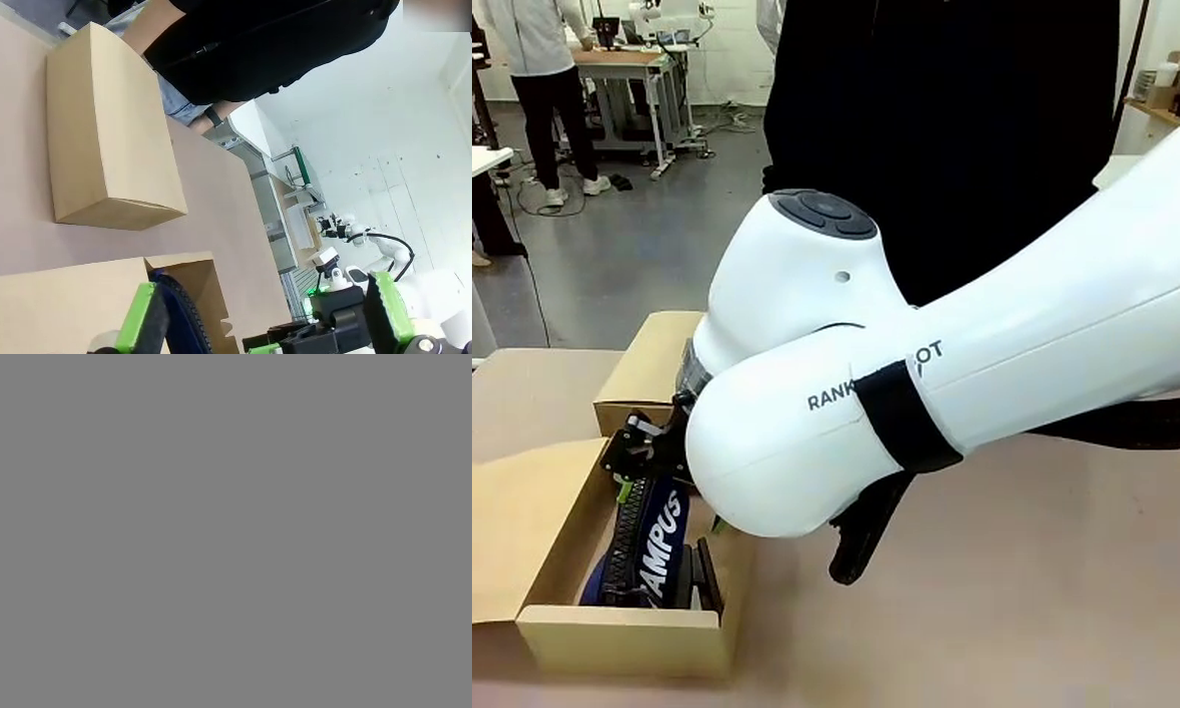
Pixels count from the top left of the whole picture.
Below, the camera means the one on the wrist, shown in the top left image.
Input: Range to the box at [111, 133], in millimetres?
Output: Estimated at 395 millimetres.
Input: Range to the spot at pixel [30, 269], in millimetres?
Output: Estimated at 321 millimetres.
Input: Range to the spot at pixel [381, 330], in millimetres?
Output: Estimated at 103 millimetres.
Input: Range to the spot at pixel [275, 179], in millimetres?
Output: Estimated at 2100 millimetres.
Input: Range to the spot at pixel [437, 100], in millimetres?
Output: Estimated at 3144 millimetres.
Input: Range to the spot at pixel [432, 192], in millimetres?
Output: Estimated at 2998 millimetres.
